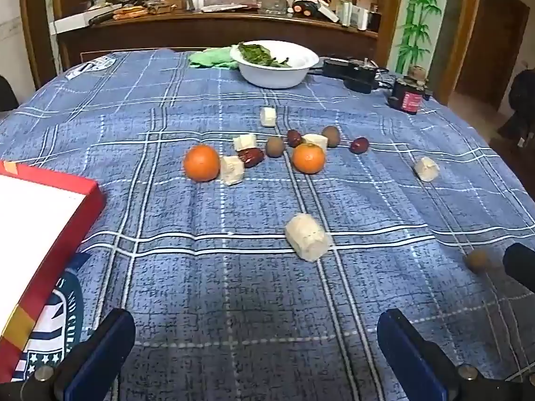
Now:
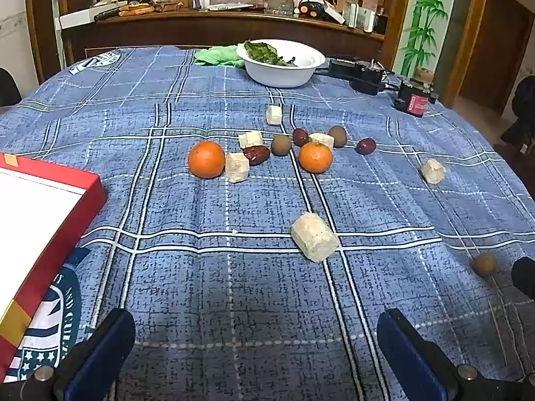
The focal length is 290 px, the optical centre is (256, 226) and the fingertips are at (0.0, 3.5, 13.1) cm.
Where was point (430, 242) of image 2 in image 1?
[423, 239]
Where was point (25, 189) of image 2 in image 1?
[25, 195]
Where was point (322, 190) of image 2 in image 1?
[316, 190]
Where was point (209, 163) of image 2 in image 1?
[204, 166]
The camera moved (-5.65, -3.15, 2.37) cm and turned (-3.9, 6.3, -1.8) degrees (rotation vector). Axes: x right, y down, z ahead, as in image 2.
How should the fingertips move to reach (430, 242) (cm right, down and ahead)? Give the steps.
Match in image 1: (423, 239)
Lens distortion: too large to triangulate
Depth by eye ≈ 21.3 cm
Right of the camera ≈ 14.7 cm
Down from the camera ≈ 1.3 cm
Offset = (right, down, depth) - fingertips = (14.7, 1.3, 21.3) - (0.0, 3.5, 13.1) = (14.7, -2.2, 8.2) cm
Between the fingers? no
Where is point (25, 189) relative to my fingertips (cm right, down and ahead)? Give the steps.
Match in image 1: (25, 195)
Lens distortion: too large to triangulate
Depth by eye ≈ 21.9 cm
Right of the camera ≈ -23.1 cm
Down from the camera ≈ -3.7 cm
Offset = (right, down, depth) - fingertips = (-23.1, -3.7, 21.9) - (0.0, 3.5, 13.1) = (-23.1, -7.2, 8.8) cm
Between the fingers? no
